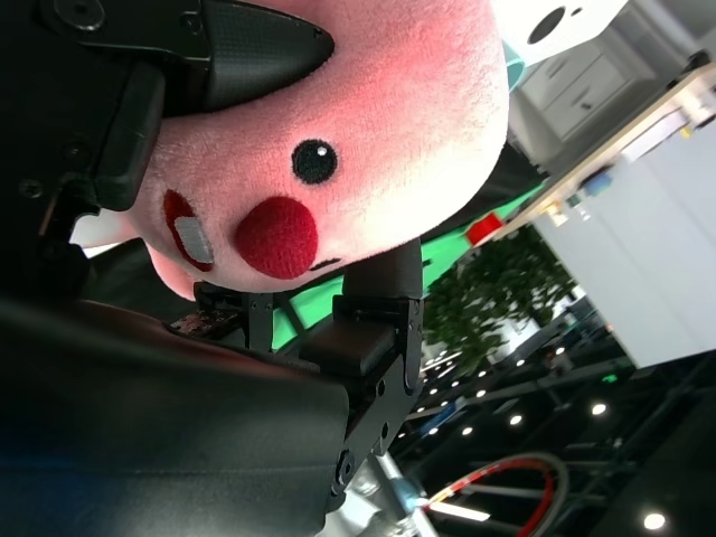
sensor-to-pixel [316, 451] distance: 0.08 m.
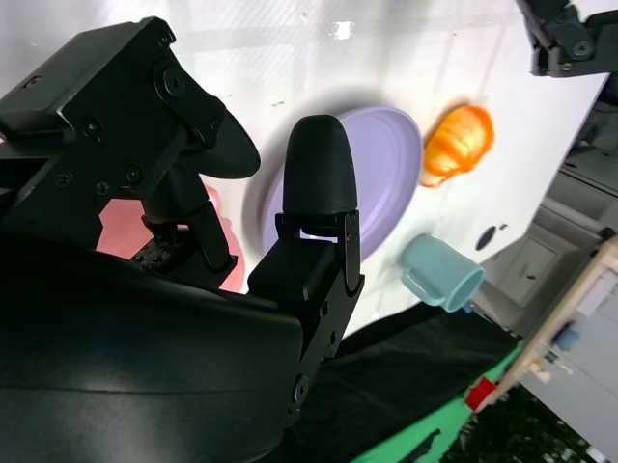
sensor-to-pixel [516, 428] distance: 4.30 m.
